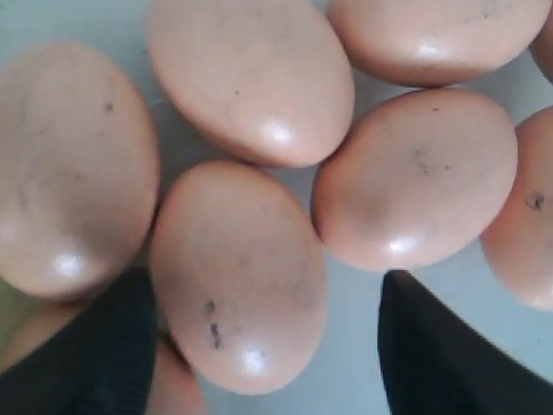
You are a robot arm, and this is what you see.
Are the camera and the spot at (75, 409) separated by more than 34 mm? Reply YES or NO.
YES

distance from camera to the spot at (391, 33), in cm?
13.3 cm

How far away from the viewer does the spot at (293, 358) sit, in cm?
12.8 cm

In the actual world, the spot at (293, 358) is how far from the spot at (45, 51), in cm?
8.5 cm

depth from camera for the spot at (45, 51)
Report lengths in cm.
11.8 cm

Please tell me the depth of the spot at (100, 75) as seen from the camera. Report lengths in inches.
4.7 in

